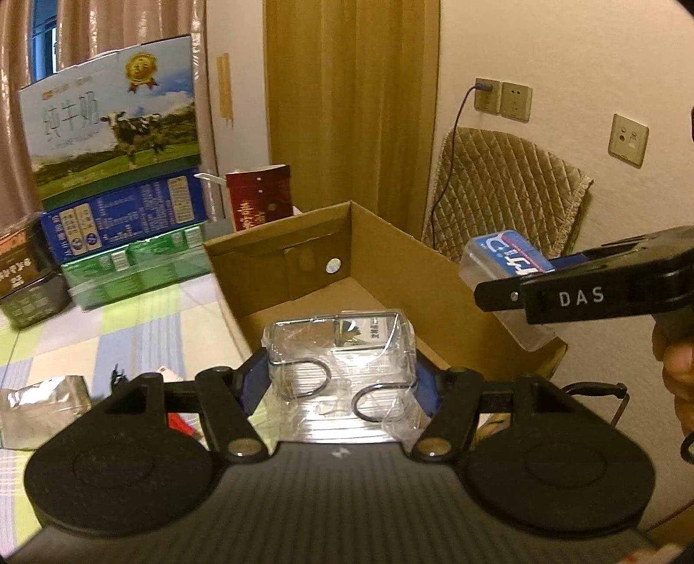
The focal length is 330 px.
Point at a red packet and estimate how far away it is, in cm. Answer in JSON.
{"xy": [261, 198], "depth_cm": 47.6}
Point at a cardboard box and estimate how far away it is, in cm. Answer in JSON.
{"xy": [167, 202], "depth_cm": 42.7}
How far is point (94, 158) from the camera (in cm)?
32.9
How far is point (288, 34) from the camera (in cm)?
52.7
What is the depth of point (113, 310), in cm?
43.5
